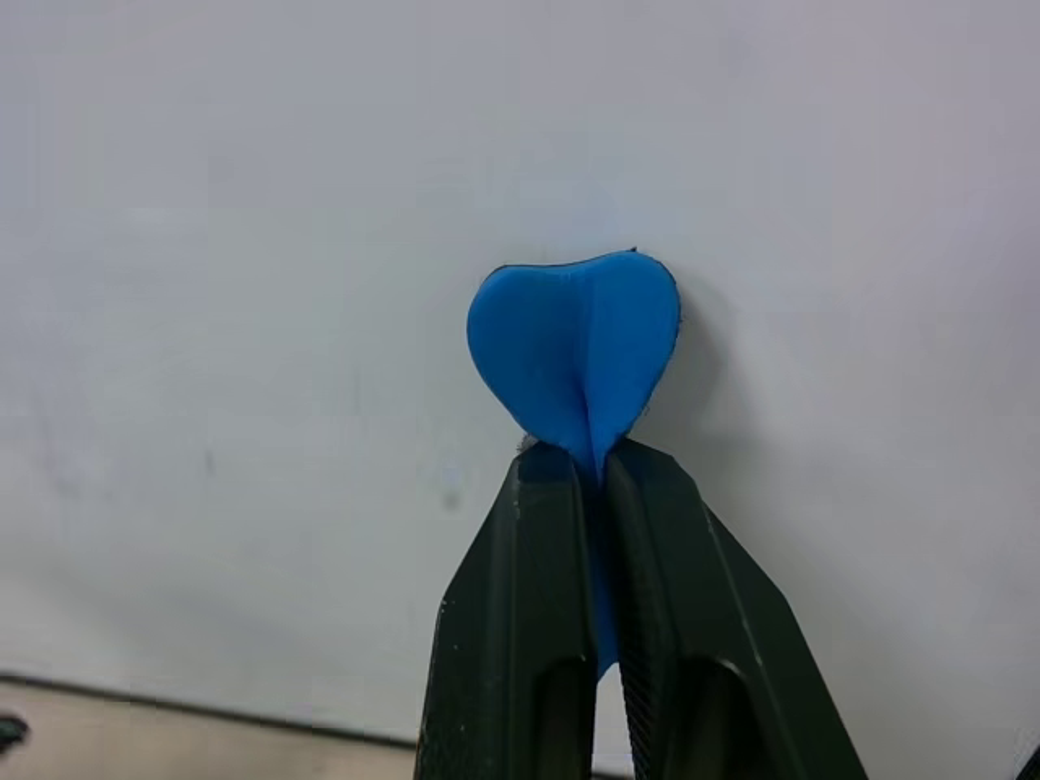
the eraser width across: 1.1 in
